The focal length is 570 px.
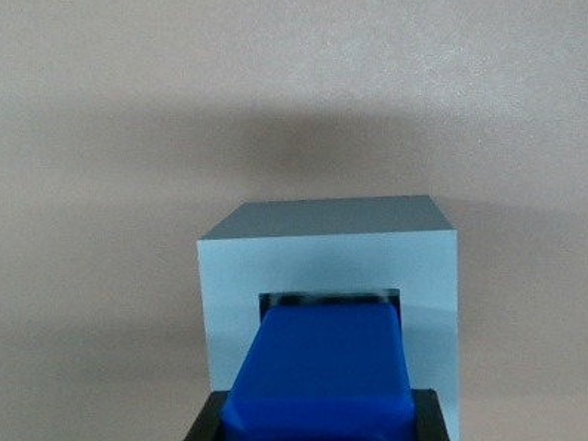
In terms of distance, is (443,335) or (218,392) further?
(443,335)

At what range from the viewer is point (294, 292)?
204mm

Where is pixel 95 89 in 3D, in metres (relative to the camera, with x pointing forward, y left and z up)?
(0.278, 0.092, 0.062)

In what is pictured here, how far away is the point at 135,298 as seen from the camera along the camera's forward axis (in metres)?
0.295

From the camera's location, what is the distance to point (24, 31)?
27.7cm

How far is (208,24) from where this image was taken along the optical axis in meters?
0.266

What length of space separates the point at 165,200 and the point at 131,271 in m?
0.040

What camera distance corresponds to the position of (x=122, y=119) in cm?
27.9

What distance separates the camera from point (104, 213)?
0.289m

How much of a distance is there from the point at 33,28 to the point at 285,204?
5.60 inches

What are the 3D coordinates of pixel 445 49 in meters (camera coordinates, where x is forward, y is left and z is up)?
(0.256, -0.070, 0.079)

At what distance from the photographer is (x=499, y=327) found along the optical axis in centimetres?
27.6

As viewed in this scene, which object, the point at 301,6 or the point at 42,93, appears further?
the point at 42,93

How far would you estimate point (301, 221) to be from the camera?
0.225 m

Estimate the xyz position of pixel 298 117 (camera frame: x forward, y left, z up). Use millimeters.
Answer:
(269, -3, 48)

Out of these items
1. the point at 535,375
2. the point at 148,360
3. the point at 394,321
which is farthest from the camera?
the point at 148,360

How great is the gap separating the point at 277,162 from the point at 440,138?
0.078 m

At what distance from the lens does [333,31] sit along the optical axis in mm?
260

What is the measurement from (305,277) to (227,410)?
7.1cm

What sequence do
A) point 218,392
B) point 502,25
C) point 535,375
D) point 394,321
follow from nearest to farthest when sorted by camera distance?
point 218,392
point 394,321
point 502,25
point 535,375

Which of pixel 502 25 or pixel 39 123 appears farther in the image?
pixel 39 123

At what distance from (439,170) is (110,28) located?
0.166 metres

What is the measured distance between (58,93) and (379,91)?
15.1 cm
